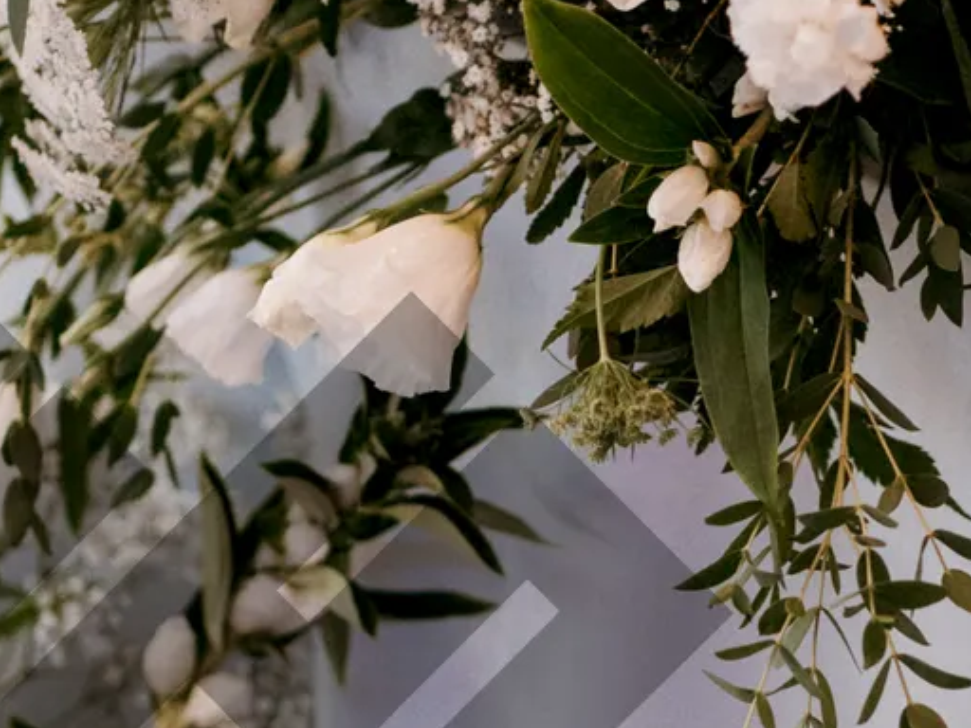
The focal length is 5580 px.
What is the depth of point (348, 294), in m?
1.266
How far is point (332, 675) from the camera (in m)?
1.588
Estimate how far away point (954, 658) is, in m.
1.423
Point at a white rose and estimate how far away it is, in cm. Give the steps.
Location: (380, 296)
Edges: (258, 304), (476, 294)
Apparent span = sqrt((476 - 258)^2 + (304 - 294)^2) = 218 px
Physical span: about 5.0 cm
Depth = focal length * physical span / apparent span = 5580 * 5.0 / 218 = 128.0 cm
